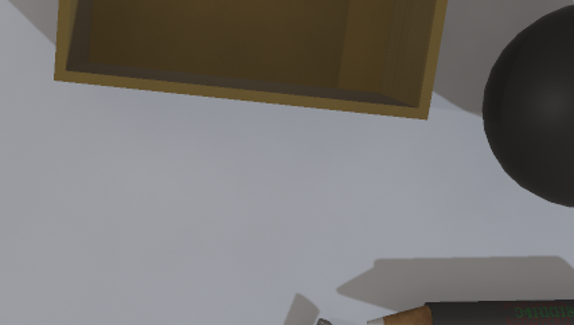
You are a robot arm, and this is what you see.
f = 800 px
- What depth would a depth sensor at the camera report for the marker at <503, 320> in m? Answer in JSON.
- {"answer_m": 0.306}
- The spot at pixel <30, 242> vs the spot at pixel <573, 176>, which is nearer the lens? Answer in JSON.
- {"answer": "spot at pixel <573, 176>"}
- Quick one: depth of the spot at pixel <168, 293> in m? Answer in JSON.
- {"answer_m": 0.305}
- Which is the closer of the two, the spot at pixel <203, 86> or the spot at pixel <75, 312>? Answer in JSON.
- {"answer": "spot at pixel <203, 86>"}
